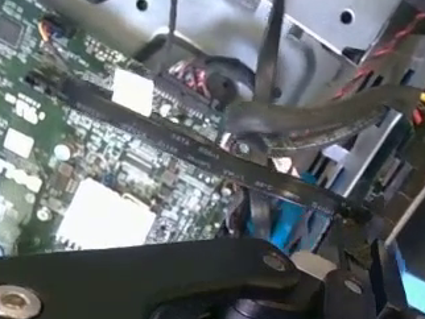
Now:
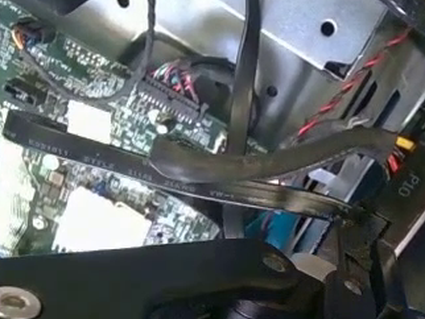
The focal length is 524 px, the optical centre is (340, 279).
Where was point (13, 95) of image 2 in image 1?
[31, 86]
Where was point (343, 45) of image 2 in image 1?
[360, 33]
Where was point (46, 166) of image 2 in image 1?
[57, 157]
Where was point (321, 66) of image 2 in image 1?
[339, 51]
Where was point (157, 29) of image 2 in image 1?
[172, 31]
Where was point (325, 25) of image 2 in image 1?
[344, 14]
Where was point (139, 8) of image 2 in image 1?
[157, 11]
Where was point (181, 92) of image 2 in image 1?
[194, 88]
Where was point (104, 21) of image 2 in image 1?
[122, 23]
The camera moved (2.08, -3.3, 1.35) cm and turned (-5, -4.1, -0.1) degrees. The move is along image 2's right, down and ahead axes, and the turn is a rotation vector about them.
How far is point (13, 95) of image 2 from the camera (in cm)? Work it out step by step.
In image 1: (31, 86)
Lens distortion: too large to triangulate
Estimated depth ~ 26.0 cm
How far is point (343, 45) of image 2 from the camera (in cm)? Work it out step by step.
In image 1: (360, 33)
Lens distortion: small
With the camera's turn undone = (360, 33) rotated by (5, 4.1, 0.1) degrees = (400, -27)
Disparity in y = -27 - 45 = -72 px
Pixels from centre = -27 - 279 = -306 px
Depth = (focal length * move down - pixels from centre * move ahead) / disparity = (524 * (-3.3) - (-306) * 1.35) / (-72) = (-1729.2 - (-413.1)) / (-72) = -1316.1 / (-72) = 18.3 cm
